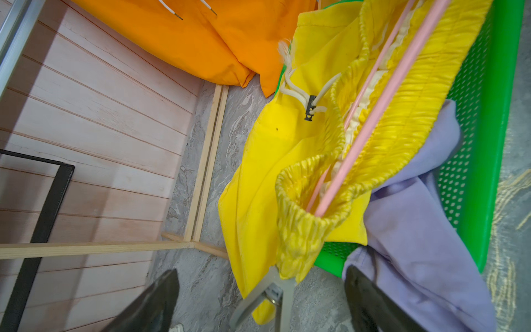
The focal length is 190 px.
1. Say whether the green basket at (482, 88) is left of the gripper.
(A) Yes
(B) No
B
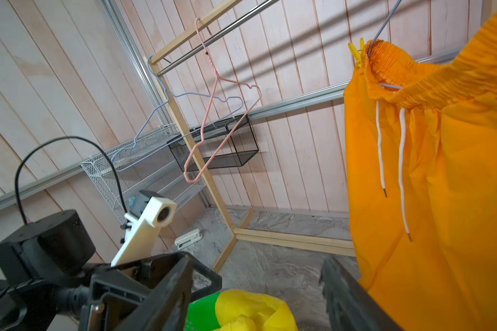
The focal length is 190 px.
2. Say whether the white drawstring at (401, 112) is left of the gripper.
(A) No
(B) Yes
A
